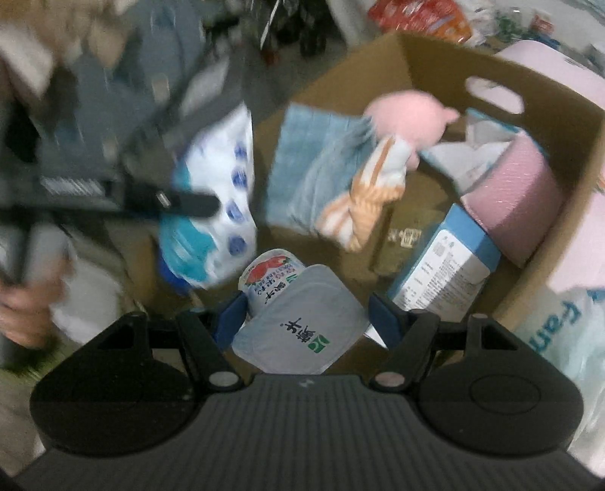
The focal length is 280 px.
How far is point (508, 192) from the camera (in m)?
0.222
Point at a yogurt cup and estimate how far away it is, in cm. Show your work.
Location: (276, 268)
Edge pixels: (247, 296), (291, 253)
Size in pixels = √((291 − 247)² + (296 − 253)²) = 62 px
Actual size ≈ 3.2 cm
Depth = focal length × actual size ÷ size in pixels = 280 × 3.2 ÷ 62 = 14.5 cm
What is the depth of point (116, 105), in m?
1.615
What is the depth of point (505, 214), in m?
0.221
